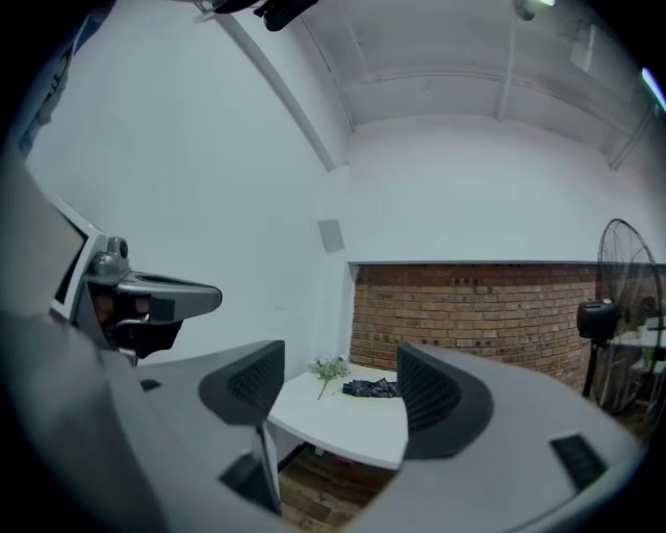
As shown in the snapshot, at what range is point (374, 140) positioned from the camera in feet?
4.417

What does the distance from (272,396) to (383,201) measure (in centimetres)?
124.3

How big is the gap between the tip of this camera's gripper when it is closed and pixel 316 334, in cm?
96.5

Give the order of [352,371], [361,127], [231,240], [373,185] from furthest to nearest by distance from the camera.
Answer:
1. [361,127]
2. [373,185]
3. [352,371]
4. [231,240]

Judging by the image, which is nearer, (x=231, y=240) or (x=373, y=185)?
(x=231, y=240)

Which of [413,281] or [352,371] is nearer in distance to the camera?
[352,371]

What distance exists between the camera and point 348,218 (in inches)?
44.47

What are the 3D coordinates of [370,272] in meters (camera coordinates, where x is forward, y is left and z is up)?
(1.174, -0.239, -0.052)

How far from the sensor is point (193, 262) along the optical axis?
35.2 cm

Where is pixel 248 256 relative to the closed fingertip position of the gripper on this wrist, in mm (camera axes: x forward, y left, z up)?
(433, 336, 86)

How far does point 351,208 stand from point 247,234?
2.856ft

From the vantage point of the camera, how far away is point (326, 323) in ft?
3.199

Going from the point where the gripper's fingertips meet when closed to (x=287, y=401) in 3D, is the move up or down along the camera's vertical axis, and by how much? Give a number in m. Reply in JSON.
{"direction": "down", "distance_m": 0.416}

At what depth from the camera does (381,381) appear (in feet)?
1.728

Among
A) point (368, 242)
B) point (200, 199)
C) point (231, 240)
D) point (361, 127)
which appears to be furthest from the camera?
point (361, 127)

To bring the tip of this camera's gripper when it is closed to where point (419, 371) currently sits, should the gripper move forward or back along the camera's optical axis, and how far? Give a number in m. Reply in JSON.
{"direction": "back", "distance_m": 0.043}

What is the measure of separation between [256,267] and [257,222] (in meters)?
0.180

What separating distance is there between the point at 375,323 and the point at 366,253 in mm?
495

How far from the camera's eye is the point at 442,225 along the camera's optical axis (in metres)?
0.911

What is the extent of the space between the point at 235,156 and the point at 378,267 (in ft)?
3.505

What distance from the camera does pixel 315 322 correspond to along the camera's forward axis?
974 millimetres

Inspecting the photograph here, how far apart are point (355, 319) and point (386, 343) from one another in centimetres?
27.9

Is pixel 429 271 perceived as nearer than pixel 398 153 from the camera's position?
Yes

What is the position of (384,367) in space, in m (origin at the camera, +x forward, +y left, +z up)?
(0.942, -0.308, -0.703)

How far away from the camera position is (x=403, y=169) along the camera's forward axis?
1.131 m

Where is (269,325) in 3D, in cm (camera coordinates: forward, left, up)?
(61.8, 30.3, -25.8)

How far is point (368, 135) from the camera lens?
4.575ft
